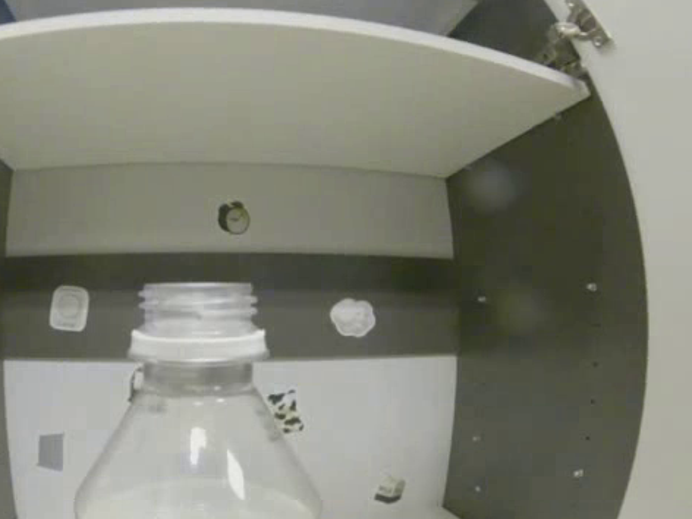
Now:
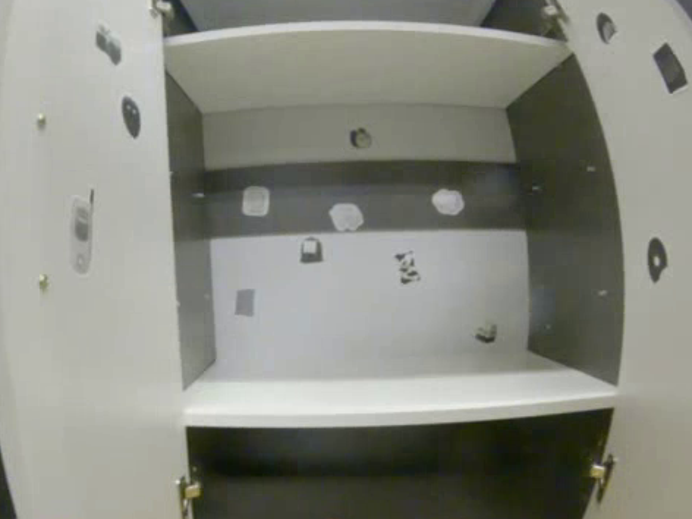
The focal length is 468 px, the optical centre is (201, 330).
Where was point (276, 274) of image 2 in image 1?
[93, 416]
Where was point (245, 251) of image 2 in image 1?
[52, 381]
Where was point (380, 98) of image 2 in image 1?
[271, 158]
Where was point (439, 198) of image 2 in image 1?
[340, 312]
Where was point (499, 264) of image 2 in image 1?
[415, 405]
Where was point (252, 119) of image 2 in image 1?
[81, 182]
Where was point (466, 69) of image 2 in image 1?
[413, 110]
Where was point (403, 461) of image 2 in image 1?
out of view
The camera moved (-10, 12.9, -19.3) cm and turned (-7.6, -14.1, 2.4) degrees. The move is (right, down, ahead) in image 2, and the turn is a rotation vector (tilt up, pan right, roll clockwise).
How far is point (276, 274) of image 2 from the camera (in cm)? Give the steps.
In image 1: (93, 416)
Lens distortion: too large to triangulate
Depth: about 66.4 cm
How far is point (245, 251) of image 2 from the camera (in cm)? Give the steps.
In image 1: (52, 381)
Lens distortion: too large to triangulate
Depth: about 66.6 cm
